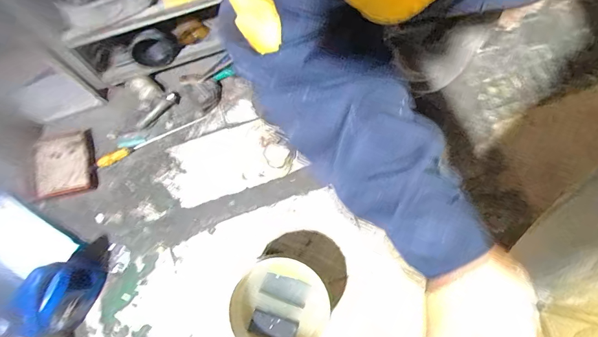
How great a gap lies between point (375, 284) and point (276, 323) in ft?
1.170

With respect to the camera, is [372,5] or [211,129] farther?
[211,129]

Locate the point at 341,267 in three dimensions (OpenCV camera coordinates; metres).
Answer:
(0.140, 0.325, 1.252)

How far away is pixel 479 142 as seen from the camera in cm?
140.3

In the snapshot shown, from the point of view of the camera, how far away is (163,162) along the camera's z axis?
1364 millimetres

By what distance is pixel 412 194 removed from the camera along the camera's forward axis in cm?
29.1

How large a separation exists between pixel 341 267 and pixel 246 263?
323 mm

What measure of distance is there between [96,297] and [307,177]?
790mm

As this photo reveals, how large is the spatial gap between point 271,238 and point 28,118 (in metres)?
1.035

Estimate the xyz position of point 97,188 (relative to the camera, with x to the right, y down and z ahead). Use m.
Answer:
(-0.719, 0.073, 1.356)

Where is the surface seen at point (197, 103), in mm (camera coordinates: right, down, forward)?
(-368, -236, 1382)

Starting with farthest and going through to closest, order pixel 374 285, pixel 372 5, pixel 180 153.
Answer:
pixel 180 153 → pixel 374 285 → pixel 372 5

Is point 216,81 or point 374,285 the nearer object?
point 374,285

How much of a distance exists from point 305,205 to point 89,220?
75.3 centimetres

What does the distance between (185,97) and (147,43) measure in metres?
0.214

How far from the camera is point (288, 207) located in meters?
1.306

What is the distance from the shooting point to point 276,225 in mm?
1290

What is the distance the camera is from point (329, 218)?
1.306 m

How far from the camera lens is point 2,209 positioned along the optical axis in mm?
1411

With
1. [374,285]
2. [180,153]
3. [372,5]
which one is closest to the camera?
[372,5]

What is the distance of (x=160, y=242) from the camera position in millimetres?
1301

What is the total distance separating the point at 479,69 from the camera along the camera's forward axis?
1.429 m

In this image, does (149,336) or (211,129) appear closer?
(149,336)
